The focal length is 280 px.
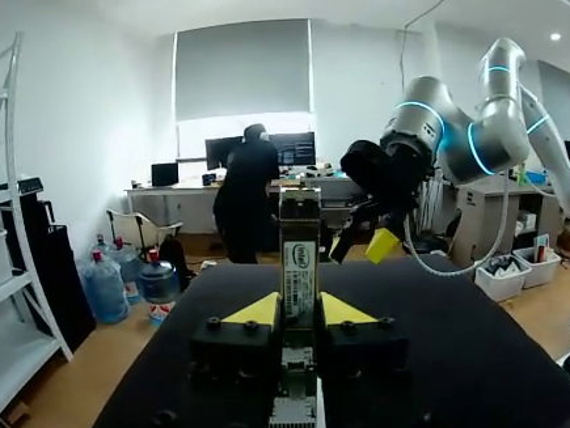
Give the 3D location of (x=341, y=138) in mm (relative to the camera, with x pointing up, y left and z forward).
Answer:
(836, -621, 2920)

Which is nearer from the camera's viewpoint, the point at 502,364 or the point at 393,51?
the point at 502,364

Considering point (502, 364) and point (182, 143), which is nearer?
point (502, 364)

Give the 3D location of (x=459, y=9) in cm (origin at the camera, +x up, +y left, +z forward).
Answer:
(209.3, -180.2, 183.1)

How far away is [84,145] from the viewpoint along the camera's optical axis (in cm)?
184.9

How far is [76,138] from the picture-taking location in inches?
68.39

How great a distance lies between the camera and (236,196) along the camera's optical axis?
1868mm

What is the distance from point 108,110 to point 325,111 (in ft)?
7.528

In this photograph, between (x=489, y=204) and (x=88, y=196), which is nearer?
(x=489, y=204)

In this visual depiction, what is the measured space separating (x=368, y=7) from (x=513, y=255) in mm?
2730

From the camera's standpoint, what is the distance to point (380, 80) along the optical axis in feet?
8.975

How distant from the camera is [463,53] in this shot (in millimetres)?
2345

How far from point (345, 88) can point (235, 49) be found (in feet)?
4.438

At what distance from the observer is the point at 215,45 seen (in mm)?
2718

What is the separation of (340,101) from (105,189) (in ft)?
8.537

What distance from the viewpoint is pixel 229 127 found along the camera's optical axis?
297.9cm

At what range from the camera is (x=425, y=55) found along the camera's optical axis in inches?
102.91

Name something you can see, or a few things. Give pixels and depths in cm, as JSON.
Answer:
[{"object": "module", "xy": [299, 253], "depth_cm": 10.9}]
